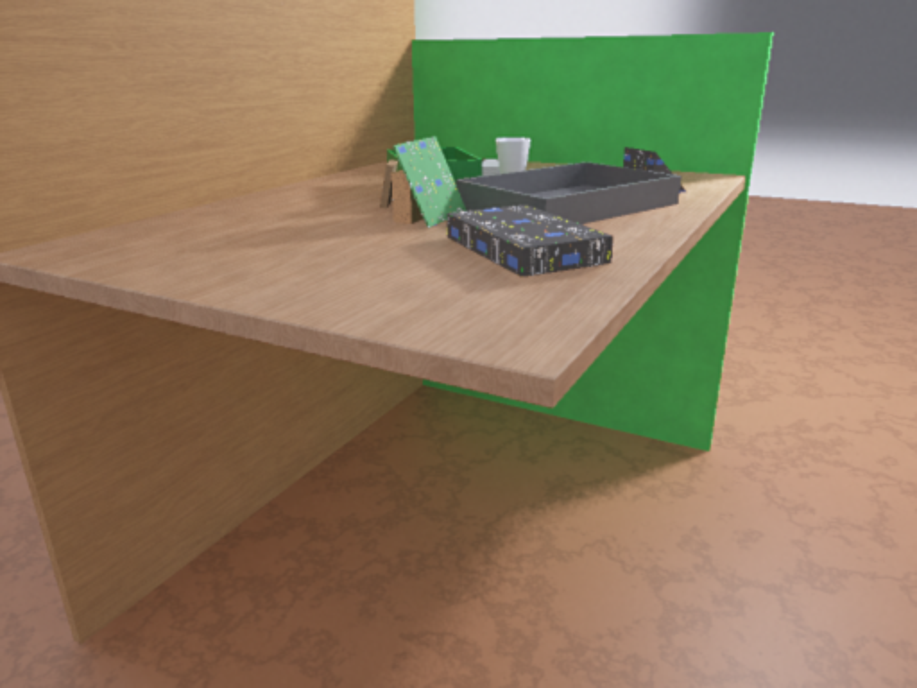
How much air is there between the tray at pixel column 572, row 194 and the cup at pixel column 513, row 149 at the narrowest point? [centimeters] 10
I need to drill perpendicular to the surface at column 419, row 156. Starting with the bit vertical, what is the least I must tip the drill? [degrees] 65
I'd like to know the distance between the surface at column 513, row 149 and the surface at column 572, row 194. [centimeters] 38
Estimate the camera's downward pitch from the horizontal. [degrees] 23
